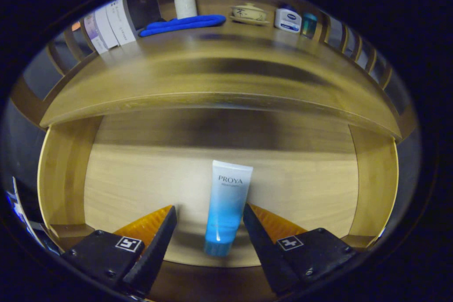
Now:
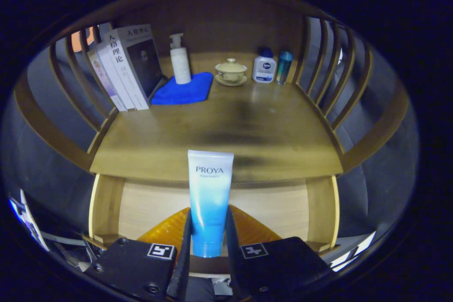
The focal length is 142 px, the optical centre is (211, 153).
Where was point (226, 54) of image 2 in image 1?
[242, 1]
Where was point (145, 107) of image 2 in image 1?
[131, 39]
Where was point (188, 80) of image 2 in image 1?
[193, 15]
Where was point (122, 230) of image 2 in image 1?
[89, 219]
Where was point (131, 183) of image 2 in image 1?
[102, 144]
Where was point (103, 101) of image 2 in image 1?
[81, 44]
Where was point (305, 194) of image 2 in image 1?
[355, 168]
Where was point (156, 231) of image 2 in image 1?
on the gripper
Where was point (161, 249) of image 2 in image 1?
on the gripper
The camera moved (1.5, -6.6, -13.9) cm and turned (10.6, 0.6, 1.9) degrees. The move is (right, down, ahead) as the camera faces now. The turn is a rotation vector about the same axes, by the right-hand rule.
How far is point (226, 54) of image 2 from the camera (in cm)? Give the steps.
Same point in image 1: (242, 1)
Lens distortion: too large to triangulate
Depth: about 29.1 cm
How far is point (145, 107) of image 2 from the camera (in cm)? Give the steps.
Same point in image 1: (131, 39)
Lens distortion: too large to triangulate
Depth: about 30.1 cm
